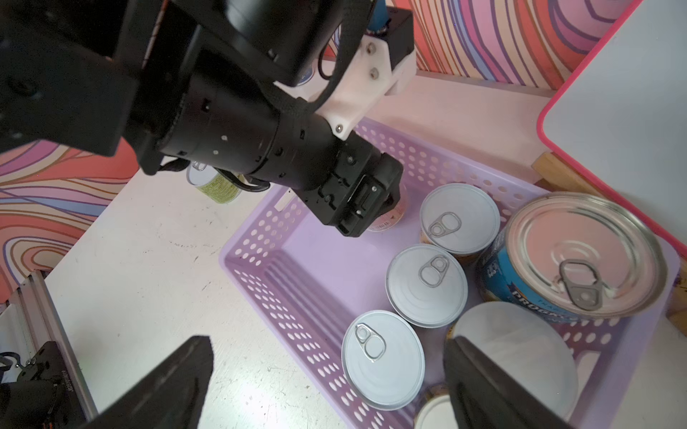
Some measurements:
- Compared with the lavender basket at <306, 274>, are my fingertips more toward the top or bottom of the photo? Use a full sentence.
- The fingertips are closer to the bottom edge than the lavender basket at <306, 274>.
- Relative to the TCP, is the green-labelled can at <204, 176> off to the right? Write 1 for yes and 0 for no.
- 0
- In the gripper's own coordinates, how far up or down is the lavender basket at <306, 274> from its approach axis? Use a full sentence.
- The up/down offset of the lavender basket at <306, 274> from the tool axis, in the gripper frame, is 14.0 centimetres down.
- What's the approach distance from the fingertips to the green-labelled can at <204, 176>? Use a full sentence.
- Along where the gripper points, the separation between its tips and the green-labelled can at <204, 176> is 32.8 centimetres.
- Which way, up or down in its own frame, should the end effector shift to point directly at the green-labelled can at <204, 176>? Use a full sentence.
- In the end effector's frame, the vertical direction toward the green-labelled can at <204, 176> is down.
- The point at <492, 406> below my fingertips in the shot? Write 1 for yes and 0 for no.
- 1.
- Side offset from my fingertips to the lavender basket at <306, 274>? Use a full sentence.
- Laterally, the lavender basket at <306, 274> lies away from the gripper tips by 3.9 centimetres to the left.
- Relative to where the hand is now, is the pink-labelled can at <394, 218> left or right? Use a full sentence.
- The side of the gripper that the pink-labelled can at <394, 218> is on is the right.
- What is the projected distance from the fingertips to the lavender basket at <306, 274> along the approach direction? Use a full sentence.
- The forward offset of the lavender basket at <306, 274> from the gripper's fingertips along the gripper's axis is 21.0 centimetres.
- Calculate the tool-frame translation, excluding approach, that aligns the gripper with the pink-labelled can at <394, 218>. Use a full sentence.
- The alignment correction needed for the pink-labelled can at <394, 218> in the gripper frame is 7.8 centimetres to the right and 5.3 centimetres down.
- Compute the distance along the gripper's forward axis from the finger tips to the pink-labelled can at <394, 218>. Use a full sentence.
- Along the gripper's pointing direction, the pink-labelled can at <394, 218> lies ahead of the fingertips by 20.9 centimetres.
